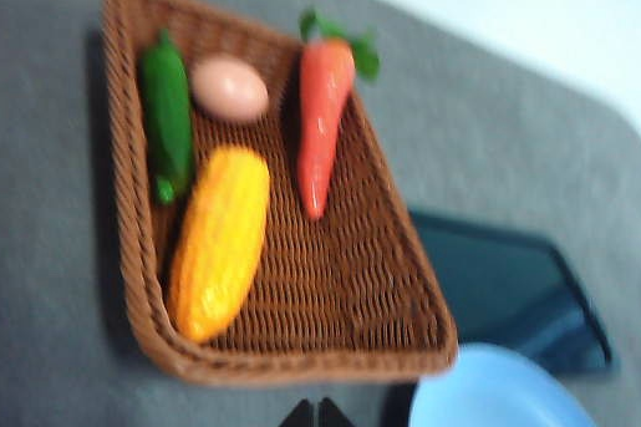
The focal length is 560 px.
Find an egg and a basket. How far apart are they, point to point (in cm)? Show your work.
Egg: at (230, 89), depth ~ 42.8 cm
Basket: at (345, 316), depth ~ 39.9 cm
Difference in the image plane ~ 19.0 cm
Depth difference = 42.8 - 39.9 = 2.9 cm
Straight-line distance = sqrt(difference in the image plane**2 + depth difference**2) = sqrt(19.0**2 + 2.9**2) = 19.2 cm
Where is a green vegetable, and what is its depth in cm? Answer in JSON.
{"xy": [168, 108], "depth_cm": 37.1}
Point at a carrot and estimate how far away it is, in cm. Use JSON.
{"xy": [324, 117], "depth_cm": 44.3}
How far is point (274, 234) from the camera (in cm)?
40.9
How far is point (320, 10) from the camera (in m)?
0.680
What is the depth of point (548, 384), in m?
0.447
